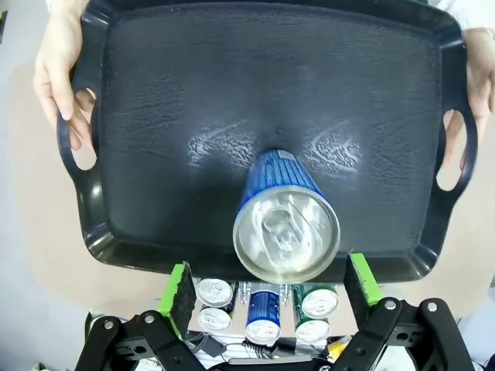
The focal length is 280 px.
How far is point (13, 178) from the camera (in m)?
0.494
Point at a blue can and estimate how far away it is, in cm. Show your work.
Position in the image: (264, 312)
Edges: (247, 318), (279, 318)
Size in pixels = 279 - 247 = 32 px
Real size ~ 4.6 cm
Depth = focal length * real size / size in pixels = 280 * 4.6 / 32 = 40.2 cm
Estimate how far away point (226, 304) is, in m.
0.385
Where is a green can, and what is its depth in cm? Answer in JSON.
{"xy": [312, 331], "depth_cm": 37.1}
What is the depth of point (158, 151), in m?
0.328
